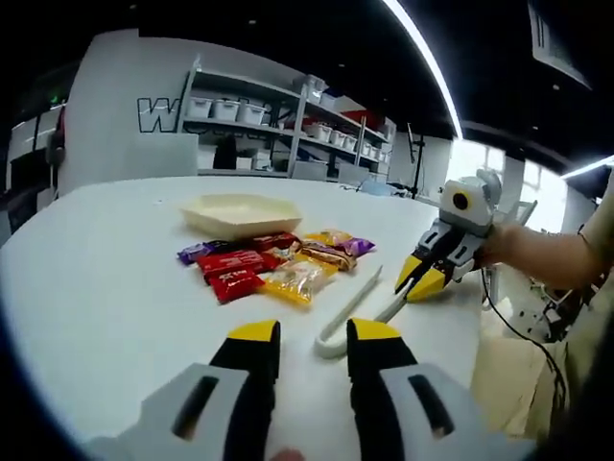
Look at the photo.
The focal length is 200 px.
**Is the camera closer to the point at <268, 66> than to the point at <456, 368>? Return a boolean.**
false

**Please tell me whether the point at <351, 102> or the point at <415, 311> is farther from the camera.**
the point at <351, 102>

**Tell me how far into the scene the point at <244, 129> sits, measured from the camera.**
207.4 cm

